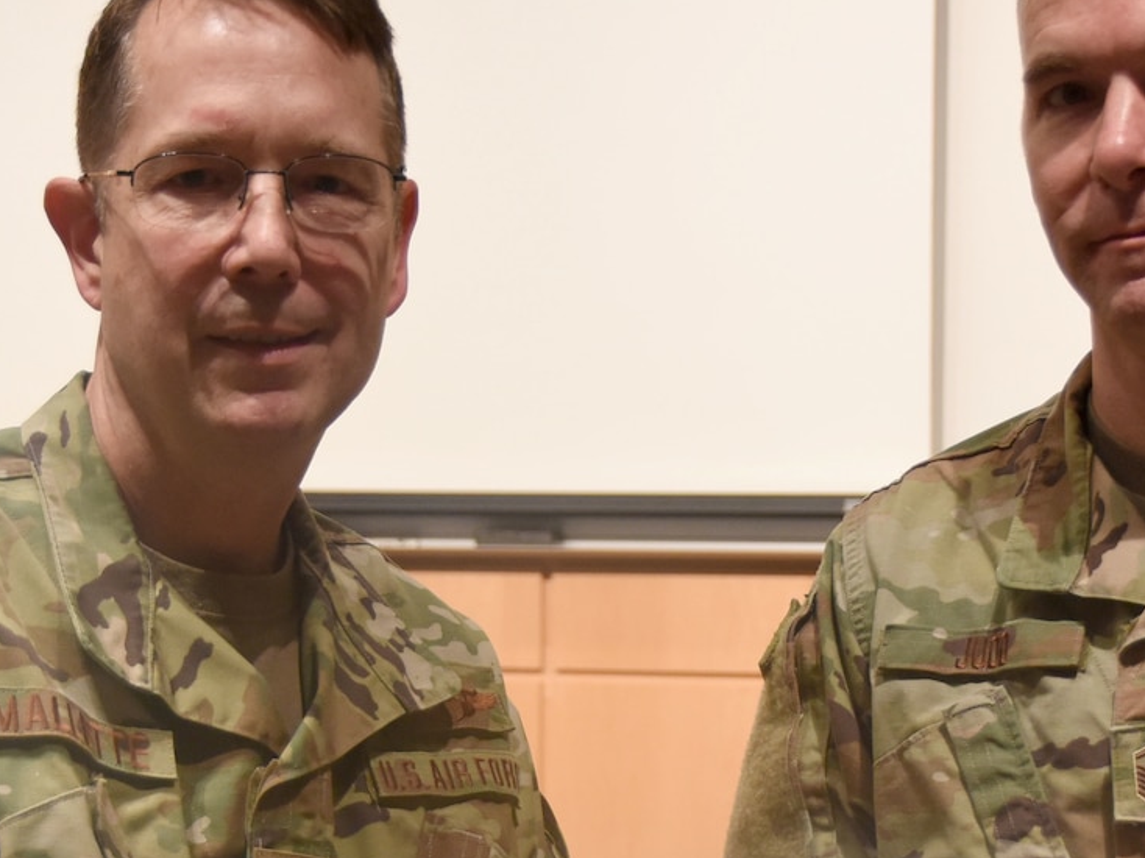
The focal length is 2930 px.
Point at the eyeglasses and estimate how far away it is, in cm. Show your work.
Location: (230, 186)
Edge pixels: (86, 175), (397, 187)
Apparent size = √((397 − 86)² + (187 − 175)²) = 311 px
True size ≈ 14.4 cm
Depth = focal length × true size ÷ apparent size = 2930 × 14.4 ÷ 311 = 135.7 cm
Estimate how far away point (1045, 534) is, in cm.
137.3
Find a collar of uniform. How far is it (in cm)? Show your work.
Location: (184, 643)
Edge pixels: (22, 440), (392, 718)
Apparent size = √((392 − 22)² + (718 − 440)²) = 463 px
True size ≈ 21.5 cm
Depth = focal length × true size ÷ apparent size = 2930 × 21.5 ÷ 463 = 136.1 cm
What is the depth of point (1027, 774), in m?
1.34
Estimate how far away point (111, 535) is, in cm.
135.7
